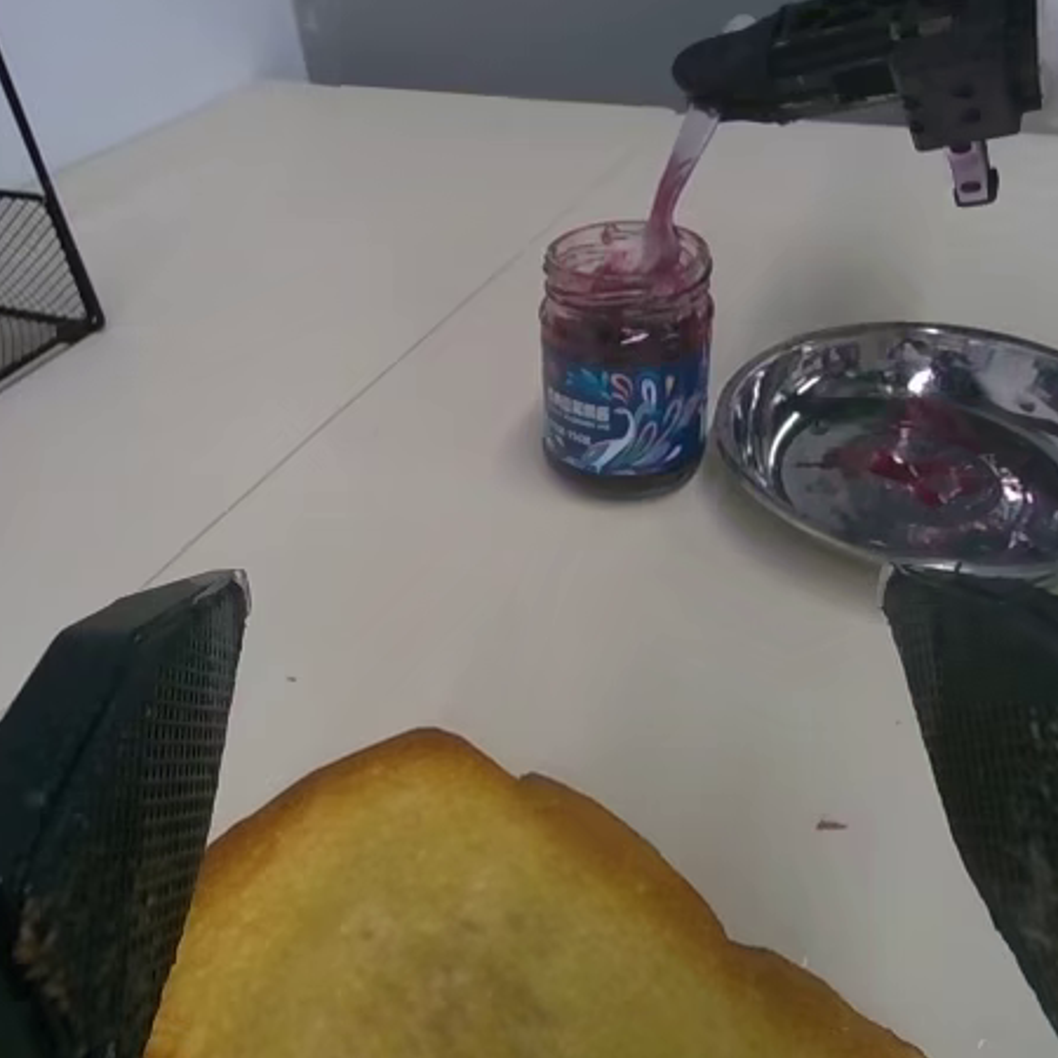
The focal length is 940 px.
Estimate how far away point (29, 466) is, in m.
0.38
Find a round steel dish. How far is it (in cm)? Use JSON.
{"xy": [943, 447], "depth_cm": 31.5}
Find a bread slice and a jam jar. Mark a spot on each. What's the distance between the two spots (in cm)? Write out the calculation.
Bread slice: pixel (431, 913), depth ~ 19.1 cm
Jam jar: pixel (624, 330), depth ~ 27.9 cm
Gap in the image plane ~ 14.7 cm
Depth gap = 27.9 - 19.1 = 8.8 cm
Distance = sqrt(gap in the image plane**2 + depth gap**2) = sqrt(14.7**2 + 8.8**2) = 17.1 cm
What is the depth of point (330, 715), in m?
0.26
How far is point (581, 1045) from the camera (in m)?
0.17
